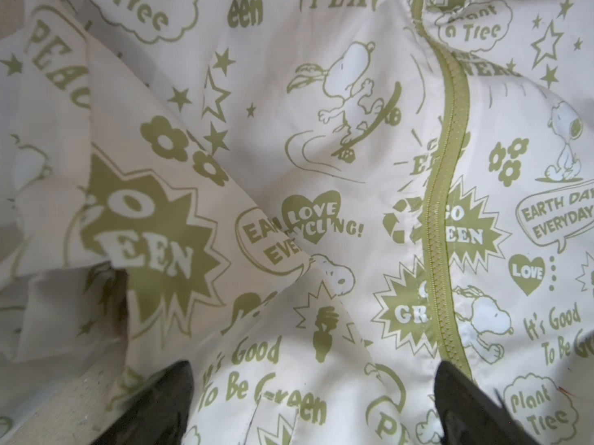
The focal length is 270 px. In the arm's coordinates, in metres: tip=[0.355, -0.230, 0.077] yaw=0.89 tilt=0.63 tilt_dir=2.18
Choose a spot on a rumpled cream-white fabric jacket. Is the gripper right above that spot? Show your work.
Rumpled cream-white fabric jacket: at (305, 153)
Spot straight below the gripper: (296, 340)
Error right in the picture ~ 0.004 m
Error up in the picture ~ 0.095 m
Picture right, in the arm's axes = (cos(yaw), sin(yaw)) = (cos(0.89), sin(0.89)) = (0.629, 0.777)
Picture up, in the arm's axes = (-sin(yaw), cos(yaw)) = (-0.777, 0.629)
Move = error right * picture right + error up * picture up = 0.004 * (0.629, 0.777) + 0.095 * (-0.777, 0.629) = (-0.071, 0.063) m
Target = tip + move = (0.355, -0.230) + (-0.071, 0.063) = (0.284, -0.167) m
Distance to move = sqrt((-0.071)**2 + 0.063**2) = 0.095 m
Lined up (within 0.02 m)? 0.095 >= 0.02, so no
